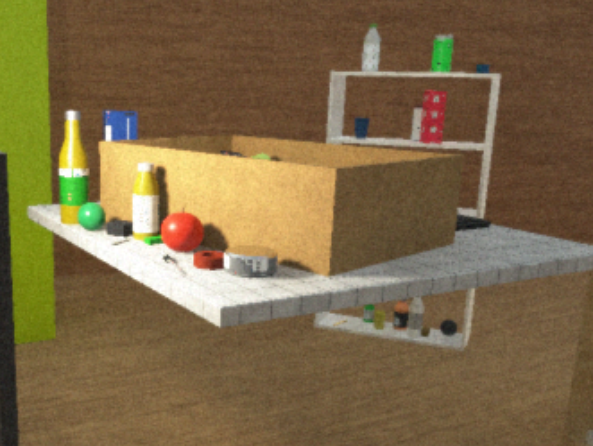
Prompt: Work out how far the bottle near (72, 171) is from the camera's viewpoint.
Response: I'd say 1.49 m.

Prompt: Work out how far the can near (249, 262) is from the camera's viewpoint.
Response: I'd say 1.15 m.

Prompt: Work out how far point (457, 187) is from the camera's viewpoint.
Response: I'd say 1.47 m.

Prompt: Work out how far point (296, 147) is from the camera's viewpoint.
Response: I'd say 1.70 m.

Prompt: Work out how far point (461, 228) is from the camera's viewpoint.
Response: I'd say 1.64 m.

